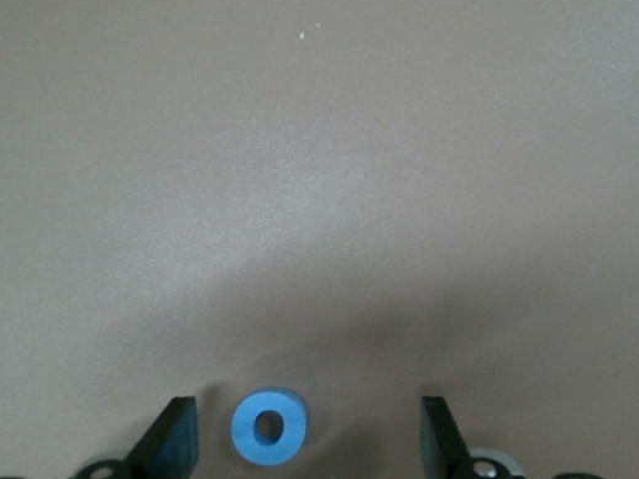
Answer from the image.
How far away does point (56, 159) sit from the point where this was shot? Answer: 0.174 metres
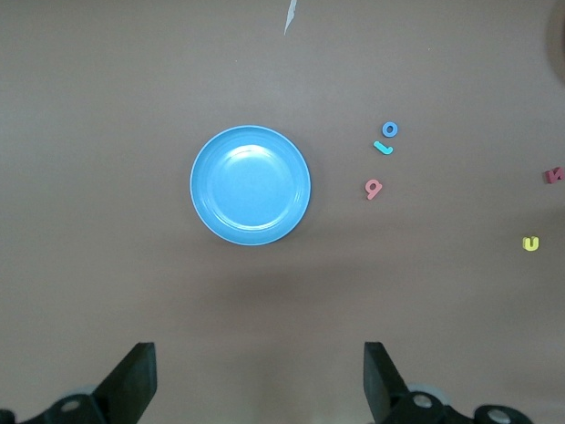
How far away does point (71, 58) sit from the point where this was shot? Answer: 0.571 metres
